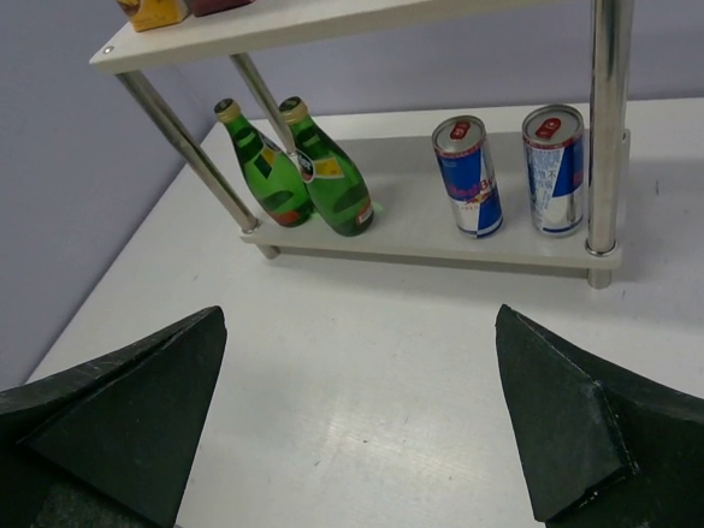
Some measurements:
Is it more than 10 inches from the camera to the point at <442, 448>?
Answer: yes
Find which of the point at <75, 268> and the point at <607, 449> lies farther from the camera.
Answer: the point at <75, 268>
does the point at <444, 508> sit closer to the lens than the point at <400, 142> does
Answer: yes
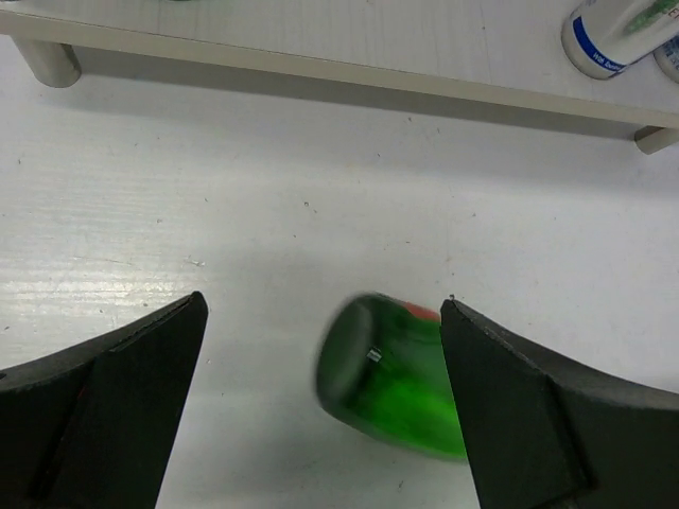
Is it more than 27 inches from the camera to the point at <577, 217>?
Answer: no
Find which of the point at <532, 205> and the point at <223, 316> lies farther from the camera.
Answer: the point at <532, 205>
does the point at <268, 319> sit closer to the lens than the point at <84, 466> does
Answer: no
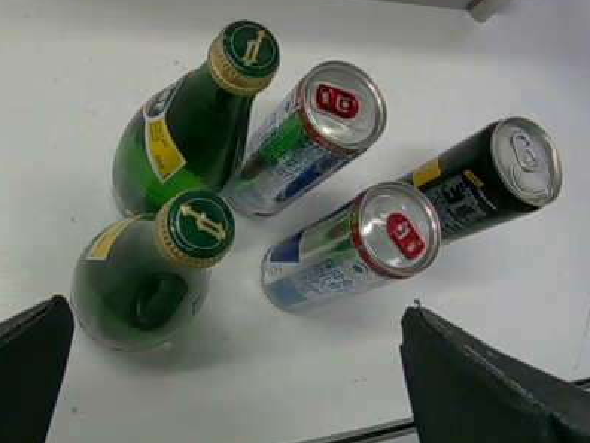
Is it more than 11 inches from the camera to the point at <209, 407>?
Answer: yes
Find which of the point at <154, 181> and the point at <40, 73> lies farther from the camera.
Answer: the point at <40, 73>
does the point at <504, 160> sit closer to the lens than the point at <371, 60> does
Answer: yes
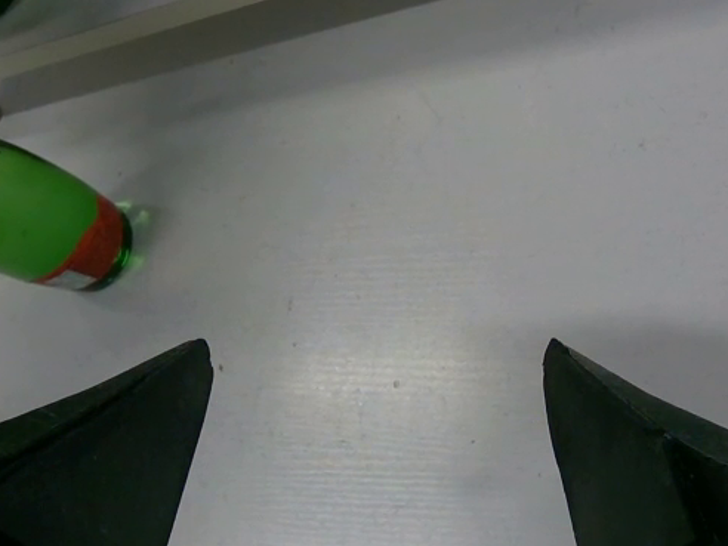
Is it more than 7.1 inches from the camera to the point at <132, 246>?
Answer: yes
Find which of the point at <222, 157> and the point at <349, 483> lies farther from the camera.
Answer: the point at <222, 157>
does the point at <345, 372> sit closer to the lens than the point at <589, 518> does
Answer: no
